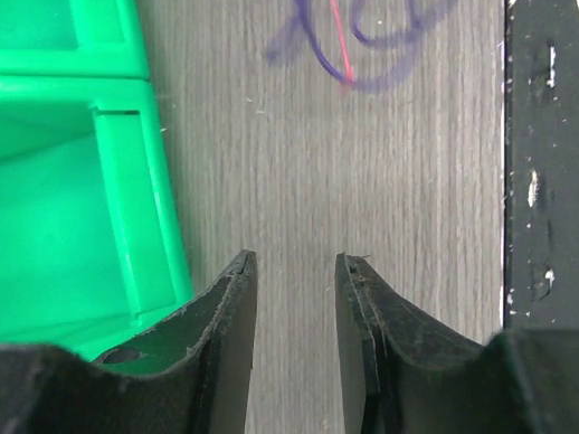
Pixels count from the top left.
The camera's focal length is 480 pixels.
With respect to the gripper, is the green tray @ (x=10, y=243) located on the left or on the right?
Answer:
My answer: left.
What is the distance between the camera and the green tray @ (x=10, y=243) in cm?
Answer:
Estimated at 27.4 centimetres.
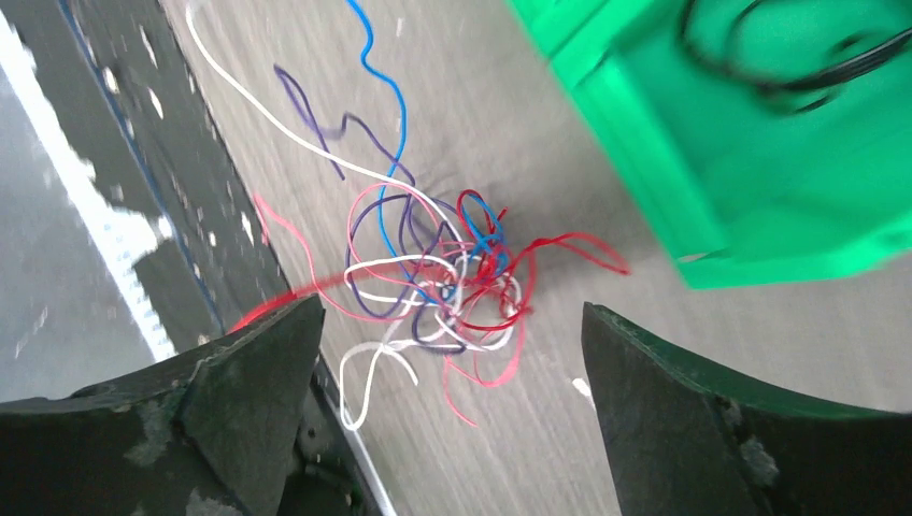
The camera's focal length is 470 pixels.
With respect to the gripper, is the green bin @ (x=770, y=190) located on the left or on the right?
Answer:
My answer: right.
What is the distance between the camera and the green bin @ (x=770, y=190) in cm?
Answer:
Estimated at 21.8 centimetres.
